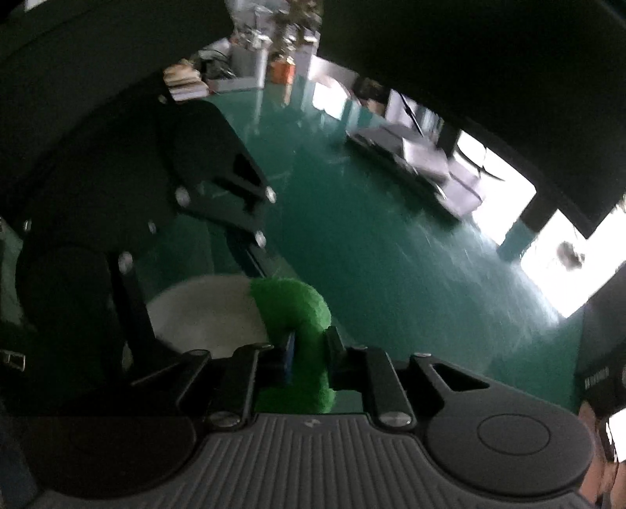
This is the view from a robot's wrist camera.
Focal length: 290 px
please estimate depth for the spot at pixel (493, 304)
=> Roughly 0.27m
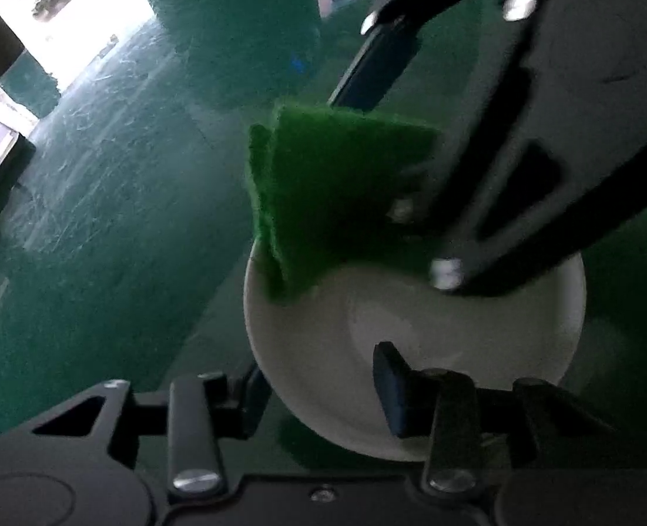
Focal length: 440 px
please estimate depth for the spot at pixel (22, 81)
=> Roughly 0.34m
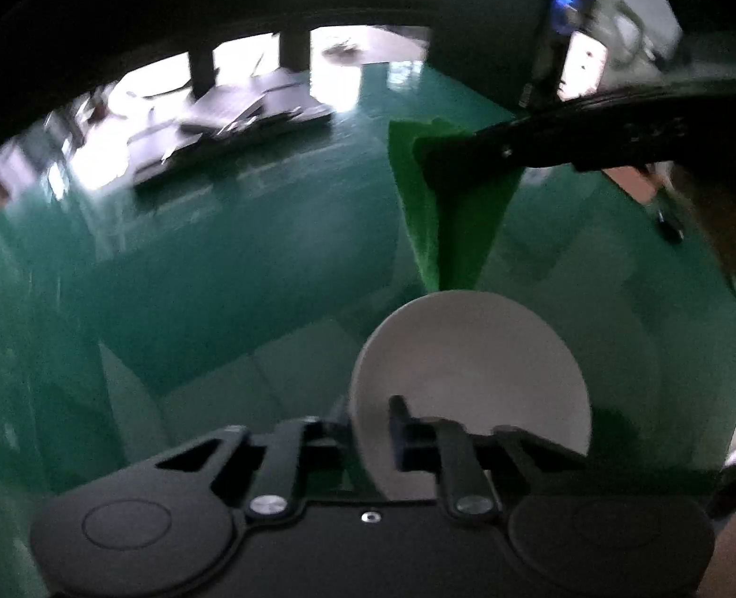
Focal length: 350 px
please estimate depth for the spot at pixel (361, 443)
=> Roughly 0.12m
